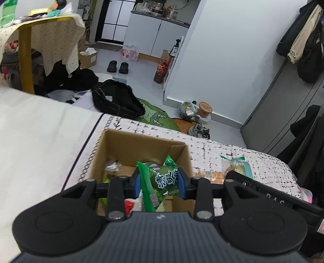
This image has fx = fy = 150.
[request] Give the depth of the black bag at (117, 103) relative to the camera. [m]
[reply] 0.915 m or so.
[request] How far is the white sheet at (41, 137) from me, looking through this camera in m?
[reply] Approximately 0.282 m.
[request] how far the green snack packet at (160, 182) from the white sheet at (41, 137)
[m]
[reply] About 0.329 m, straight-line.
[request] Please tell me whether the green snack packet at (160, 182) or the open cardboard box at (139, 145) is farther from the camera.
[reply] The open cardboard box, it's more distant.
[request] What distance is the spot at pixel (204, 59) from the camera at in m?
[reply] 1.112 m from the camera.
